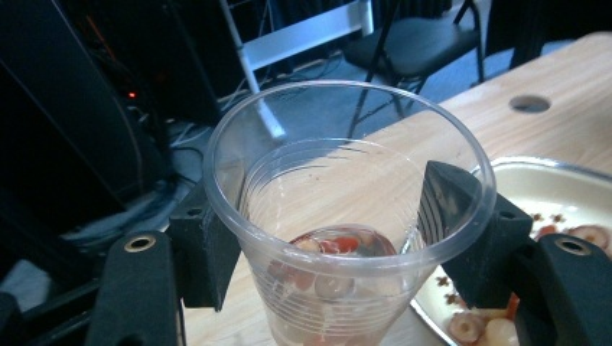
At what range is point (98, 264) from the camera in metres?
1.186

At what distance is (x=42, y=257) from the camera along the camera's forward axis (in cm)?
106.4

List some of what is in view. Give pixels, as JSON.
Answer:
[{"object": "clear cup", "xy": [347, 216]}]

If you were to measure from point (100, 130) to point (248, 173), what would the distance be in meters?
1.248

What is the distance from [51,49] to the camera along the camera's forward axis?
90.9 cm

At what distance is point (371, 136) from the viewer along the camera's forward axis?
0.125m

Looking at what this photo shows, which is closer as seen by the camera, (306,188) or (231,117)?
(231,117)

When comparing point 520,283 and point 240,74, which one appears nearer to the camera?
point 520,283

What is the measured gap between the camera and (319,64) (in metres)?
2.177

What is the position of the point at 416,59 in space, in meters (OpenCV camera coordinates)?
(0.349, -0.361, 0.990)

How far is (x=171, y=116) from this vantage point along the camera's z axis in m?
1.807

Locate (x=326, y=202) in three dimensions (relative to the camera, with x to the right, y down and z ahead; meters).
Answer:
(0.010, 0.015, 0.158)

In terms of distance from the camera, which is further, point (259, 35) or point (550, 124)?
point (259, 35)

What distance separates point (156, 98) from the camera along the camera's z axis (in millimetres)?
1746

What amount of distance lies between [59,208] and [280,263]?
1.395m

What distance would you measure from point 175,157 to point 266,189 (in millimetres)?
1766

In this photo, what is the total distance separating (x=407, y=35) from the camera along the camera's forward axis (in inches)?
45.05

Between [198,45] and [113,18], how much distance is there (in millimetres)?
403
